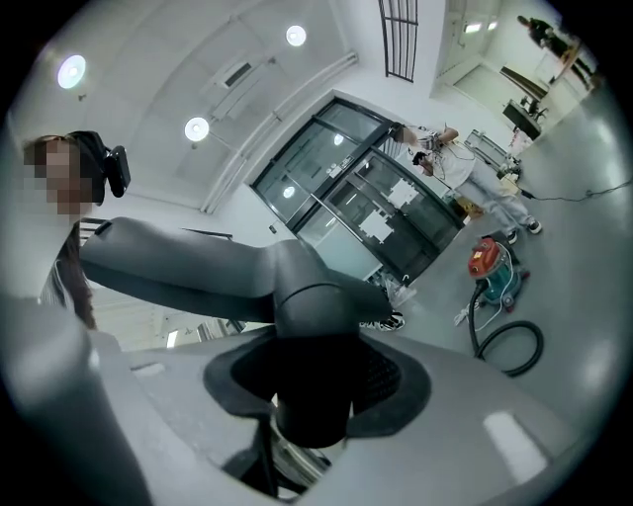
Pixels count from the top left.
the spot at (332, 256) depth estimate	124 in
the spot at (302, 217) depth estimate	130 in
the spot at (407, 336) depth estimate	55 in
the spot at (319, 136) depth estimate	129 in
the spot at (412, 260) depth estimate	102 in
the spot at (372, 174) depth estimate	112 in
